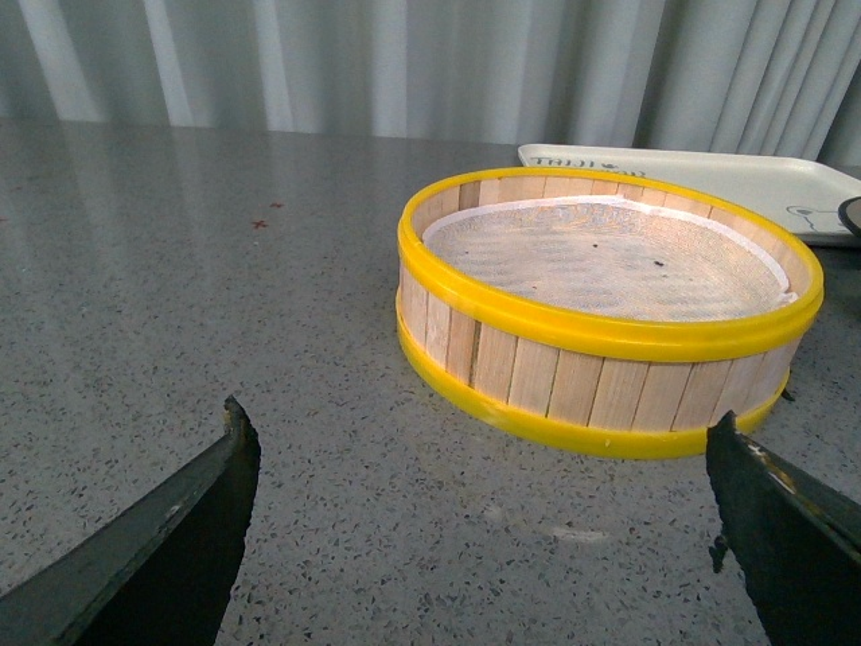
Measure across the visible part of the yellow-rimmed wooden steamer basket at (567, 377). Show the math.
Real size ≈ 17.9 cm
Edges: (400, 275), (794, 349)
Apparent size = √((794 - 400)² + (349 - 275)²) = 401 px
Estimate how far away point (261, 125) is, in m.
0.739
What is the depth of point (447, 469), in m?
0.225
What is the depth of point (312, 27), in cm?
67.6
